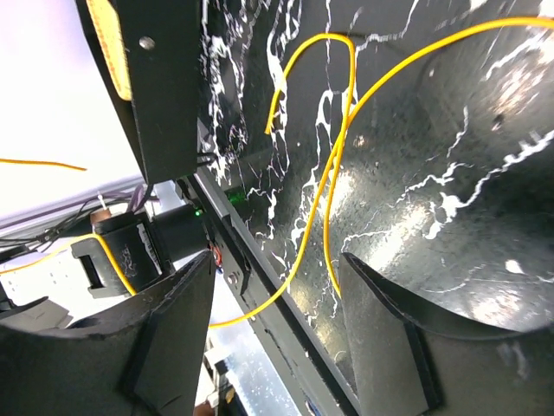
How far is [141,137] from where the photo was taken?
270 mm

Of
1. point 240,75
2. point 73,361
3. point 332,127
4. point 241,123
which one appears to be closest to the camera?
point 73,361

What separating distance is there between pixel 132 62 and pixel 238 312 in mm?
364

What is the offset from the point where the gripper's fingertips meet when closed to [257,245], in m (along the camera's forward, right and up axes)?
(0.194, -0.021, -0.015)

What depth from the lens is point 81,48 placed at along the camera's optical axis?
1.587 feet

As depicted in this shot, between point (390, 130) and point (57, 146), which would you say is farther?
point (57, 146)

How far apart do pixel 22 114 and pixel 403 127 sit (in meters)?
0.592

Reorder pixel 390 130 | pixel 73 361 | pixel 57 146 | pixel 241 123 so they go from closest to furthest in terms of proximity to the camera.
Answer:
1. pixel 73 361
2. pixel 390 130
3. pixel 241 123
4. pixel 57 146

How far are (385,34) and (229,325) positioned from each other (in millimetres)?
534

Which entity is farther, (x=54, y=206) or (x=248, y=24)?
(x=54, y=206)

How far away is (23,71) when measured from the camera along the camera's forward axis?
47.0 cm

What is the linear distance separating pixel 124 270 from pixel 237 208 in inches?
5.33

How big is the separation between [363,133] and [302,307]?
0.183 meters

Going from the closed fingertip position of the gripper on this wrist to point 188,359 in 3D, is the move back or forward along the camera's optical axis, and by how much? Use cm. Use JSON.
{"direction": "back", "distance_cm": 4.8}

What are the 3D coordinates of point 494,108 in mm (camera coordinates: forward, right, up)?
(108, 69, 33)

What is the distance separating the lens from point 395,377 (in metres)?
0.075

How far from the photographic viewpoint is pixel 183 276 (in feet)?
0.356

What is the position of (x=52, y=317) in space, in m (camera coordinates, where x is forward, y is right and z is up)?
(0.818, -0.557, -0.258)

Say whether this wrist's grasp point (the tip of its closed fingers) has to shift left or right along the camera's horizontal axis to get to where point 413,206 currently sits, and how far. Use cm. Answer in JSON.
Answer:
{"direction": "right", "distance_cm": 6.1}

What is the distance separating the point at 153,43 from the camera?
217 mm

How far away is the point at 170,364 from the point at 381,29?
0.138 m

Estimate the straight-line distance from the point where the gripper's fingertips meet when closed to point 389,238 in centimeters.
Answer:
6.2

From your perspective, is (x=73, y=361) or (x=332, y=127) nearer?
(x=73, y=361)

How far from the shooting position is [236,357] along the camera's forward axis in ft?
2.062

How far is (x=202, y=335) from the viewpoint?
0.386 feet

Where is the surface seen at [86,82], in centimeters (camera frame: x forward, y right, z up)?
(52.7, -30.4, 20.2)

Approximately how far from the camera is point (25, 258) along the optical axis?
17.76 inches
